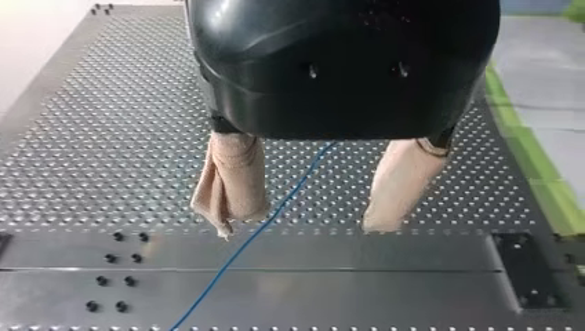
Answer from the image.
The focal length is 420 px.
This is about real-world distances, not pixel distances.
The distance of the point at (490,164) from the point at (508,133) is about 9.0 centimeters.
The estimated distance from the point at (174,148) to the point at (432,197) is 37.1 centimeters.
Looking through the camera, the point at (22,204) is about 53.4 centimeters away.
The distance between the lens and the point at (174,148) is 61.6 centimeters.
From the viewpoint of this photo, the point at (432,197) is 55.3 centimeters away.
Comparing the point at (490,164) and the point at (82,93), the smaller distance from the camera belongs to the point at (490,164).
The point at (206,120) appears at a camera distance of 66.6 centimeters.
The camera's distance to the point at (508,133) comes out to 65.3 centimeters.
